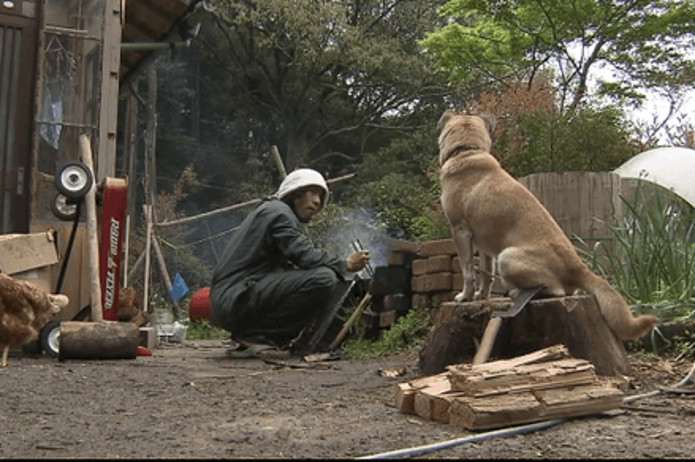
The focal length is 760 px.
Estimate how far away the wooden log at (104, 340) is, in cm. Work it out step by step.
Edge pixels: (59, 340), (140, 340)
Real size: about 35.9 cm
Apparent size = 140 - 59 = 81 px
Depth = focal length * real size / apparent size = 760 * 35.9 / 81 = 336.8 cm
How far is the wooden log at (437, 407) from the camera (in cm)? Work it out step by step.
Edge pixels: (419, 396), (460, 396)
Real size: about 11.5 cm
Apparent size = 460 - 419 = 41 px
Depth = focal length * real size / apparent size = 760 * 11.5 / 41 = 213.2 cm
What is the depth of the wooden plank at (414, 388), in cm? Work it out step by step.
Edge pixels: (393, 401), (451, 387)
Real size: about 18.3 cm
Apparent size = sqrt((451 - 393)^2 + (401 - 387)^2) = 60 px
Depth = focal length * real size / apparent size = 760 * 18.3 / 60 = 231.8 cm
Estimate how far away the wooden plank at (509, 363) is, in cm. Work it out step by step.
Edge pixels: (451, 372), (568, 350)
Real size: about 36.9 cm
Apparent size = sqrt((568 - 451)^2 + (372 - 350)^2) = 119 px
Depth = focal length * real size / apparent size = 760 * 36.9 / 119 = 235.7 cm
